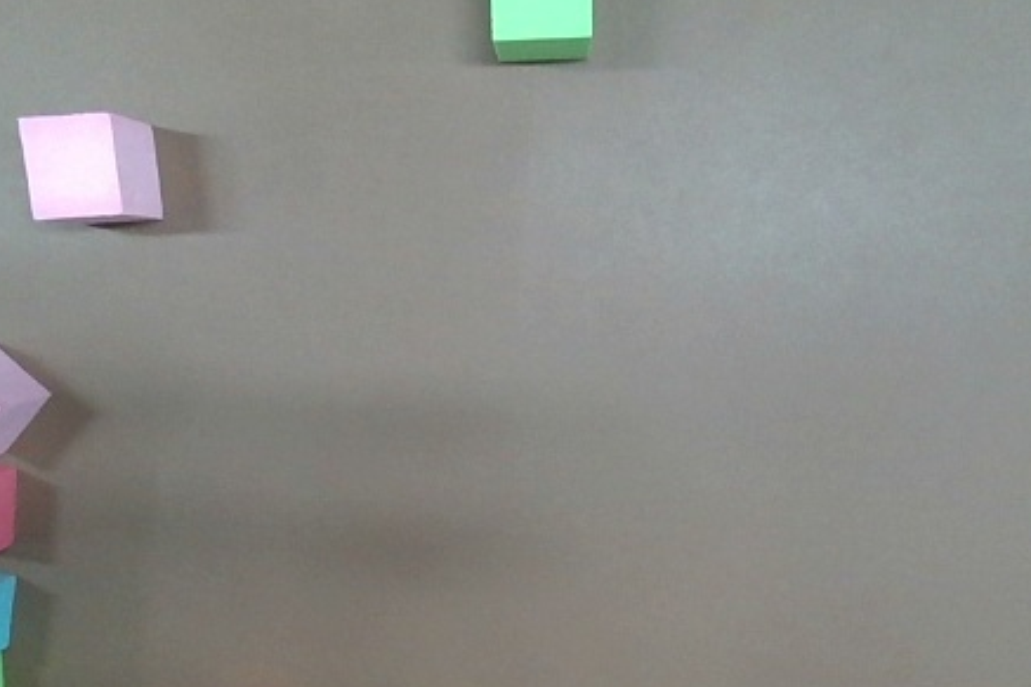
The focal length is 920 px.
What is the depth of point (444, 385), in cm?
63.8
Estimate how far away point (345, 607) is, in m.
0.67
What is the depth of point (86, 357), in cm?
65.1
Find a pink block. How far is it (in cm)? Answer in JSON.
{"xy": [90, 161], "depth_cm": 56.8}
